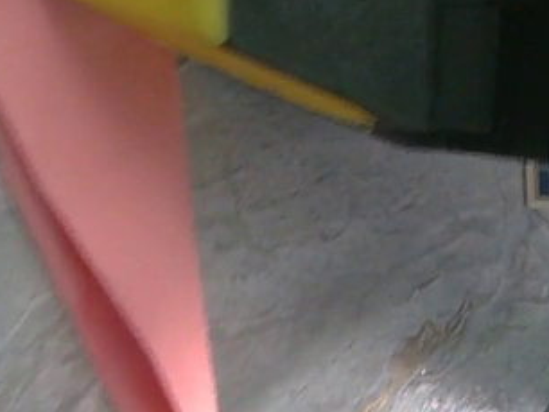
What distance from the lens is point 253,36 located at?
0.343 feet

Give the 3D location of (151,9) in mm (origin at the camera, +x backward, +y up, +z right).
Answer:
(-109, 29, -18)

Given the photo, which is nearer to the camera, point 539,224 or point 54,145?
point 54,145

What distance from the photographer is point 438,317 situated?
23.2 centimetres

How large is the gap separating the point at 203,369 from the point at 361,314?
6.0cm

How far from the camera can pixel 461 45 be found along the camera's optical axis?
11.3 centimetres

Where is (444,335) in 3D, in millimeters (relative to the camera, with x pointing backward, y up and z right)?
(-235, -44, 58)

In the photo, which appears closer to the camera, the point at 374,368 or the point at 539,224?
the point at 374,368

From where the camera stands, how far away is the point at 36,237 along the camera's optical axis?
0.128 meters

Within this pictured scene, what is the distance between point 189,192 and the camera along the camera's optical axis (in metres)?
0.154

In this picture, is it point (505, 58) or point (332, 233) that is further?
point (332, 233)

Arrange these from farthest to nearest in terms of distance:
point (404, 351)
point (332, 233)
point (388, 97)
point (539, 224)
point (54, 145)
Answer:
point (539, 224) → point (404, 351) → point (332, 233) → point (54, 145) → point (388, 97)

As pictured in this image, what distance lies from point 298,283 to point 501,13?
3.49 inches

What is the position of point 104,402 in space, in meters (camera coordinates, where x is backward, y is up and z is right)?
(-0.139, -0.039, -0.034)

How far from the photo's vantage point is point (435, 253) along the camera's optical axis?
0.749 ft

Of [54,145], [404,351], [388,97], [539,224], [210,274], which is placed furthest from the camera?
[539,224]

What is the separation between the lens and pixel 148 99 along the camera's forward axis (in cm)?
14.4

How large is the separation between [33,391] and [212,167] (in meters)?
0.060

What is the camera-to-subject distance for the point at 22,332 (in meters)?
0.127

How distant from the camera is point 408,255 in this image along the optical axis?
0.216 metres

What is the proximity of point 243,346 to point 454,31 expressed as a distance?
89 millimetres

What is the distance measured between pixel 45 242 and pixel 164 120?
3.6 centimetres

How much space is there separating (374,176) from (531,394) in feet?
0.497
